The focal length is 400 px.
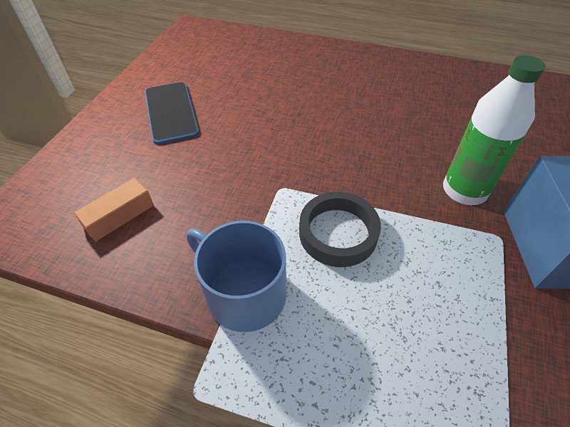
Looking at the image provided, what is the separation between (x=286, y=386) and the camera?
39.1 centimetres

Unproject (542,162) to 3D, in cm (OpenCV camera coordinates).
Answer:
(28.5, -5.6, 44.4)

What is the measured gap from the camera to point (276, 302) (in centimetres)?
40.7

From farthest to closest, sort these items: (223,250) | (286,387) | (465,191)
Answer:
(465,191) > (223,250) > (286,387)

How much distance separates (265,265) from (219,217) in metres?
0.099

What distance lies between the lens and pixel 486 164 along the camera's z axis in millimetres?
476

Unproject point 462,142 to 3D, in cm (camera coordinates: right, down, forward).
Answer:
(21.8, -8.7, 49.2)

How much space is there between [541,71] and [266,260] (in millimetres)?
344

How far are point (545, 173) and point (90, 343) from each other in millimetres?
1130

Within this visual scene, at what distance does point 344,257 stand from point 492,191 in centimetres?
24.7

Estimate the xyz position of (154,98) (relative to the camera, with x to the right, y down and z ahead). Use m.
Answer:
(-0.220, -0.193, 0.675)

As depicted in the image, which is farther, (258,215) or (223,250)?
(258,215)

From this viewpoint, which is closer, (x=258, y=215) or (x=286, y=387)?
(x=286, y=387)

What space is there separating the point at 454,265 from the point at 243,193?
284 millimetres

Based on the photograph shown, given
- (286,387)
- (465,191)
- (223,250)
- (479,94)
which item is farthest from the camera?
(479,94)

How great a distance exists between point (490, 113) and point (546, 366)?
0.877 feet

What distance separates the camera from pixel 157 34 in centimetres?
215.9

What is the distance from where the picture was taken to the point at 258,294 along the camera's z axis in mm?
368

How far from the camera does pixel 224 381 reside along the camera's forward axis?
15.53 inches

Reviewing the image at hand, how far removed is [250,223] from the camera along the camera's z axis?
0.419 meters

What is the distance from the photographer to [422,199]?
0.540 m

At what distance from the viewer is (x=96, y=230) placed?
492 mm
